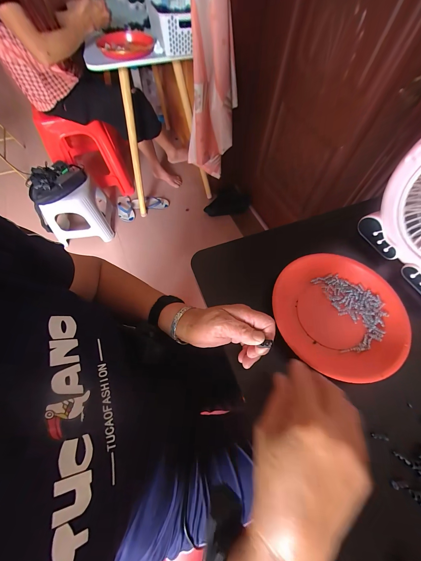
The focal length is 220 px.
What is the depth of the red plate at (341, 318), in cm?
34.2
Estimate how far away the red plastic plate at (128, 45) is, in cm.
79.6
